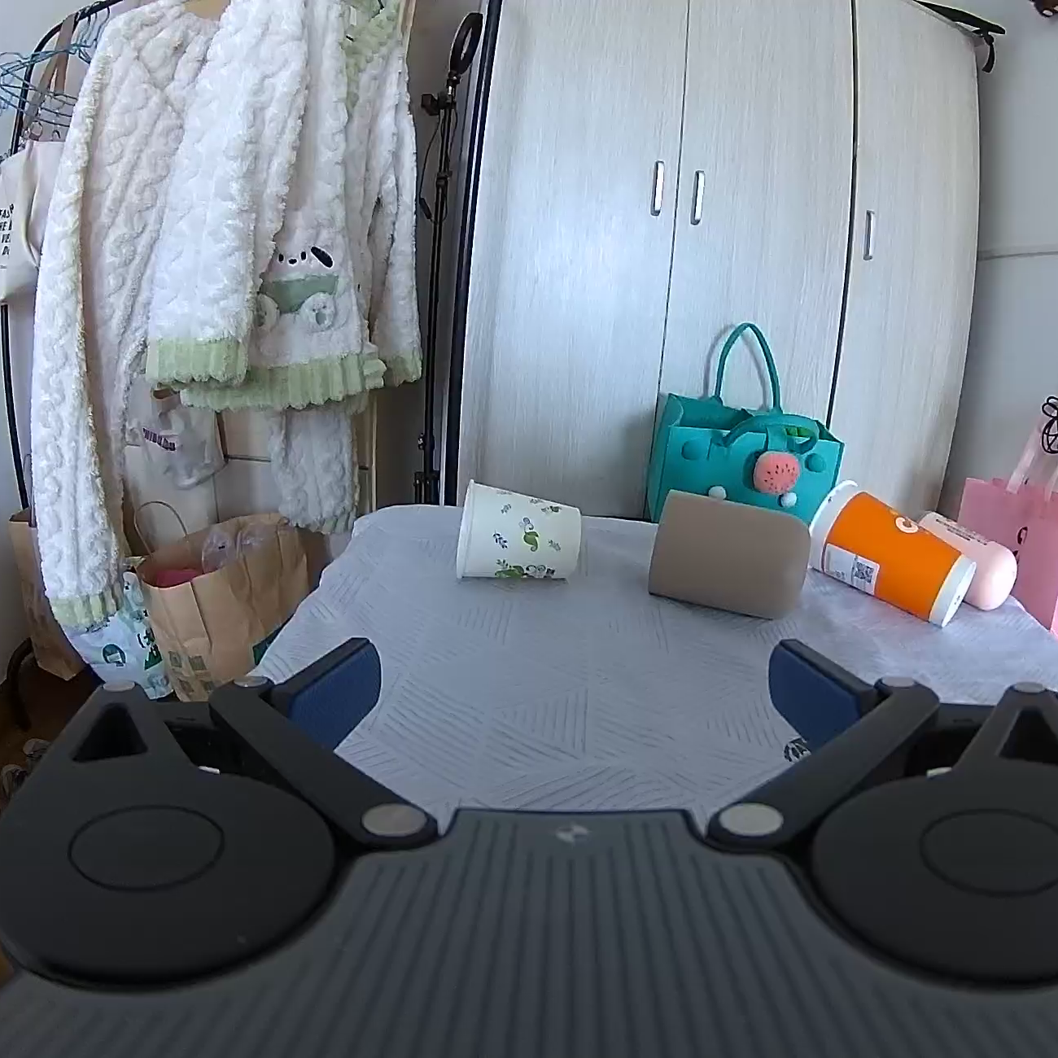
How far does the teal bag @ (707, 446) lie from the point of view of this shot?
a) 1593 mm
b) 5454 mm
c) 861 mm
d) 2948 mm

c) 861 mm

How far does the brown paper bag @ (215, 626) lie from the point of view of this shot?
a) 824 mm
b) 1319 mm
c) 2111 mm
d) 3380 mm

a) 824 mm

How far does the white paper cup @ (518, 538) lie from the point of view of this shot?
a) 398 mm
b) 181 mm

a) 398 mm

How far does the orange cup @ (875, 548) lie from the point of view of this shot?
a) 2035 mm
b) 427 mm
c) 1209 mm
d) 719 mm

b) 427 mm

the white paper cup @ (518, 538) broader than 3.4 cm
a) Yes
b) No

a) Yes

